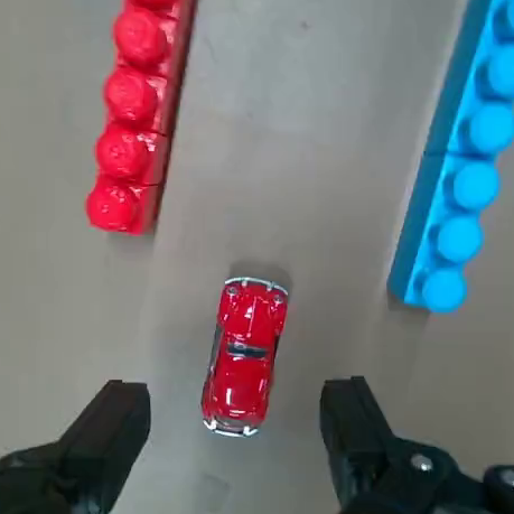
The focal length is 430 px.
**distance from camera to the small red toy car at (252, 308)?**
~277 mm.

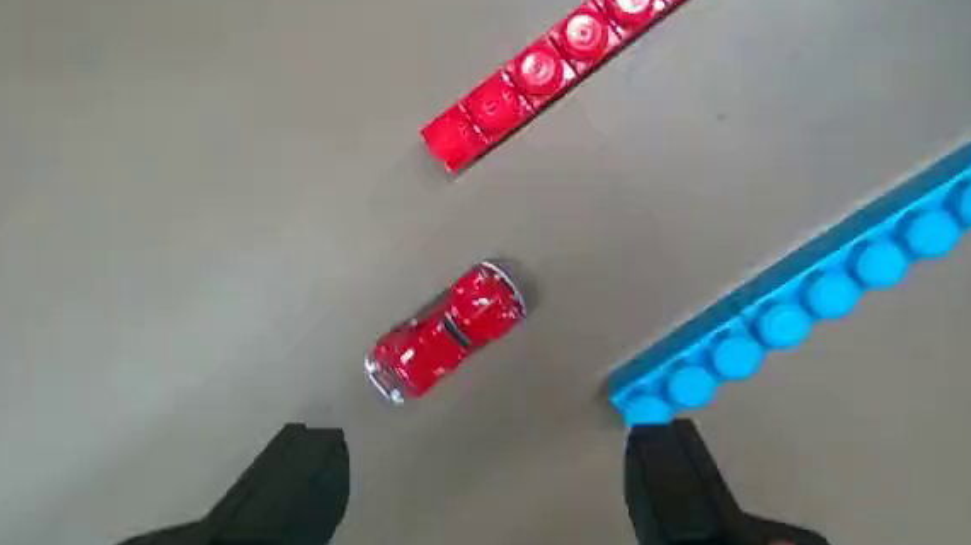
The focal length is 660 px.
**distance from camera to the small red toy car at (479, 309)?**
~409 mm.

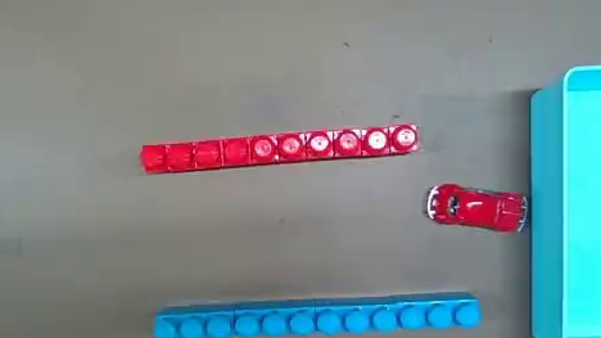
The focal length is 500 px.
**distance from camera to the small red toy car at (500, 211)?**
~574 mm.

